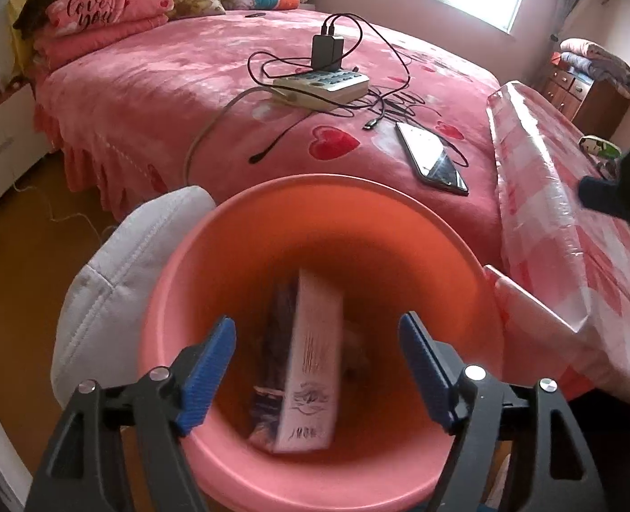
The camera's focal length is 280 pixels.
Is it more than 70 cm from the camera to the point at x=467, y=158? no
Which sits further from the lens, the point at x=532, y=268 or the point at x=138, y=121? The point at x=138, y=121 is deeper.
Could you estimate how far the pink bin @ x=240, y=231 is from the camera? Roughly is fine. Roughly 18 cm from the viewpoint.
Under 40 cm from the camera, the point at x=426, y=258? yes
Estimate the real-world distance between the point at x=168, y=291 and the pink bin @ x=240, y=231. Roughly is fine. About 7 cm.
